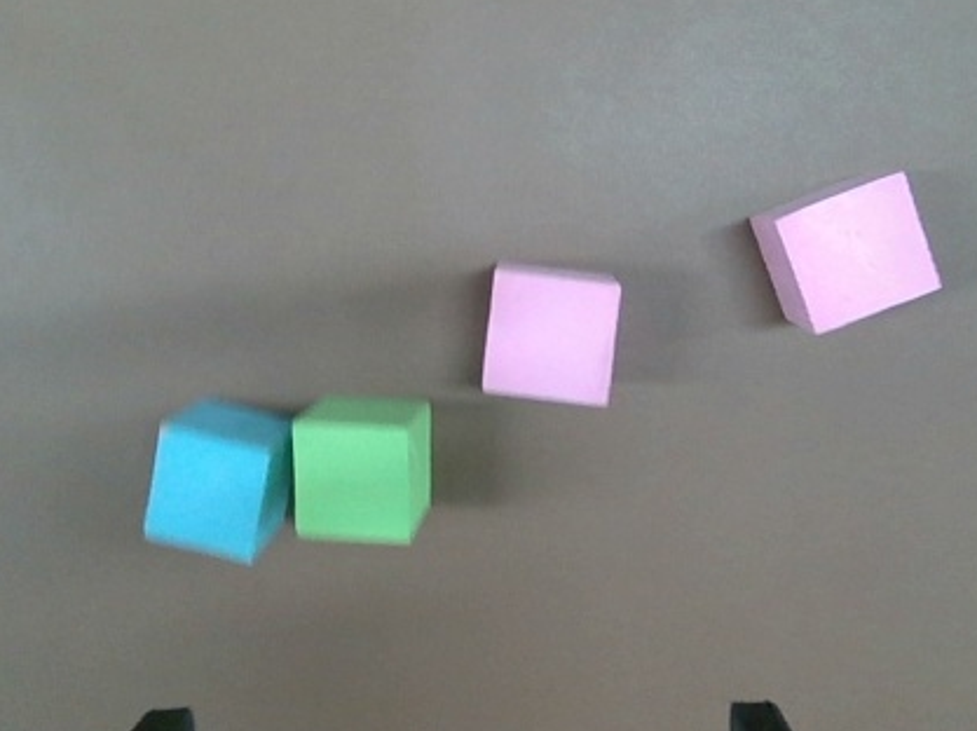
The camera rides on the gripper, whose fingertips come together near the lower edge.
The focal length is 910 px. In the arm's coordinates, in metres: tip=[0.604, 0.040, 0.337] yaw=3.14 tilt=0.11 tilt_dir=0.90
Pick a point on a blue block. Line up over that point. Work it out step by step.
Blue block: at (221, 483)
Going straight down, the gripper lands at: (536, 392)
Offset right in the picture ≈ -0.160 m
Offset up in the picture ≈ -0.046 m
Picture right, in the arm's axes = (cos(yaw), sin(yaw)) = (cos(3.14), sin(3.14)) = (-1.000, 0.002)
Picture up, in the arm's axes = (-sin(yaw), cos(yaw)) = (-0.002, -1.000)
Move = offset right * picture right + offset up * picture up = -0.160 * (-1.000, 0.002) + (-0.046) * (-0.002, -1.000) = (0.160, 0.046) m
Goal = tip + move = (0.604, 0.040) + (0.160, 0.046) = (0.764, 0.086) m
Length of the move = sqrt(0.160^2 + 0.046^2) = 0.166 m
Lined up before the move (within 0.02 m)? 0.166 >= 0.02, so no
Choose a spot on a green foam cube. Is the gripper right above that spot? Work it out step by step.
Green foam cube: at (361, 448)
Going straight down, the gripper lands at: (536, 392)
Offset right in the picture ≈ -0.086 m
Offset up in the picture ≈ -0.027 m
Picture right, in the arm's axes = (cos(yaw), sin(yaw)) = (cos(3.14), sin(3.14)) = (-1.000, 0.002)
Picture up, in the arm's axes = (-sin(yaw), cos(yaw)) = (-0.002, -1.000)
Move = offset right * picture right + offset up * picture up = -0.086 * (-1.000, 0.002) + (-0.027) * (-0.002, -1.000) = (0.086, 0.027) m
Goal = tip + move = (0.604, 0.040) + (0.086, 0.027) = (0.690, 0.067) m
Length of the move = sqrt(0.086^2 + 0.027^2) = 0.090 m
Lined up (within 0.02 m)? 0.090 >= 0.02, so no
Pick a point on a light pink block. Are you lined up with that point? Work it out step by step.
Light pink block: at (844, 254)
Going straight down, the gripper lands at: (536, 392)
Offset right in the picture ≈ 0.146 m
Offset up in the picture ≈ 0.066 m
Picture right, in the arm's axes = (cos(yaw), sin(yaw)) = (cos(3.14), sin(3.14)) = (-1.000, 0.002)
Picture up, in the arm's axes = (-sin(yaw), cos(yaw)) = (-0.002, -1.000)
Move = offset right * picture right + offset up * picture up = 0.146 * (-1.000, 0.002) + 0.066 * (-0.002, -1.000) = (-0.146, -0.066) m
Goal = tip + move = (0.604, 0.040) + (-0.146, -0.066) = (0.458, -0.026) m
Length of the move = sqrt((-0.146)^2 + (-0.066)^2) = 0.160 m
Lined up (within 0.02 m)? 0.160 >= 0.02, so no
